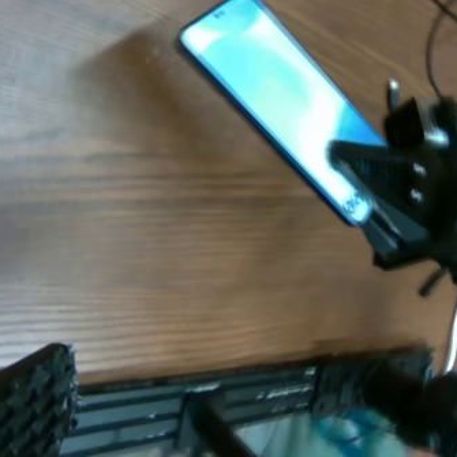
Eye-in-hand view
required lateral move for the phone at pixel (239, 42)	Left
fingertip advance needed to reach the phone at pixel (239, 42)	21.4cm
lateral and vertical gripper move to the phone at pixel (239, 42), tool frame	Left by 2.3cm / up by 4.6cm
